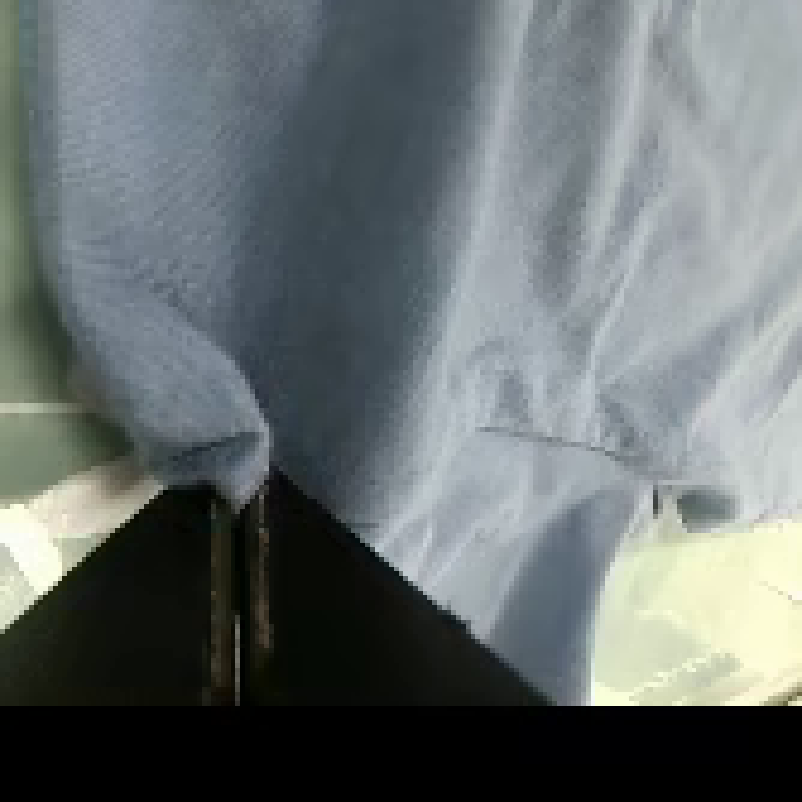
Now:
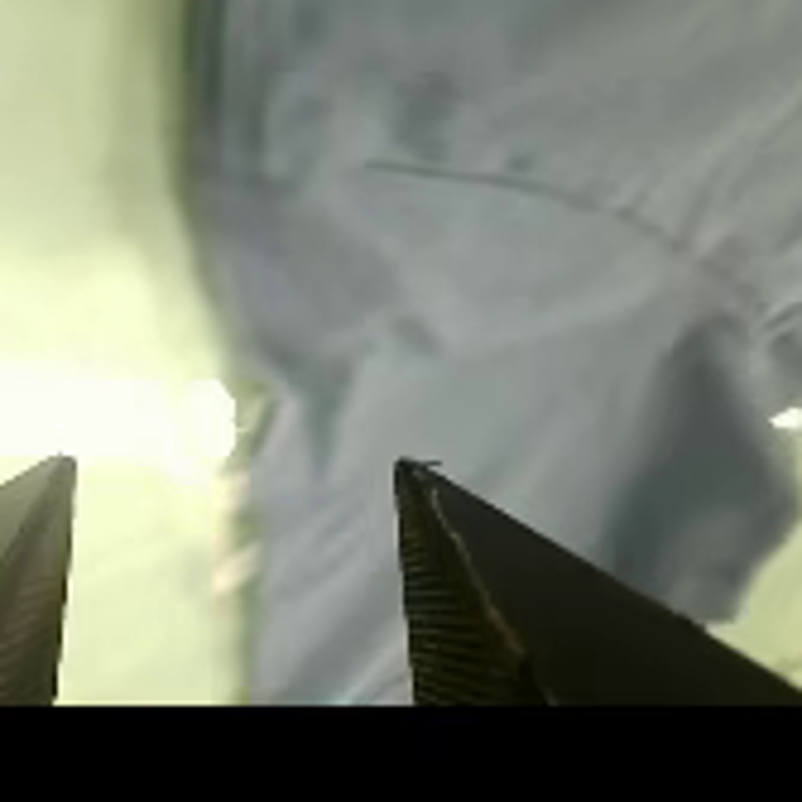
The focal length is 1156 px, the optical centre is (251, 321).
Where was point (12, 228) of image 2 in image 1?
out of view
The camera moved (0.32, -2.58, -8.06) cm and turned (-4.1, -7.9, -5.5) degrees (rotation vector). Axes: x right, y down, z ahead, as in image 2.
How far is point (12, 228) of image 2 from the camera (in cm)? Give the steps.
Same point in image 1: out of view, so can't triangulate
Depth ≈ 19.7 cm
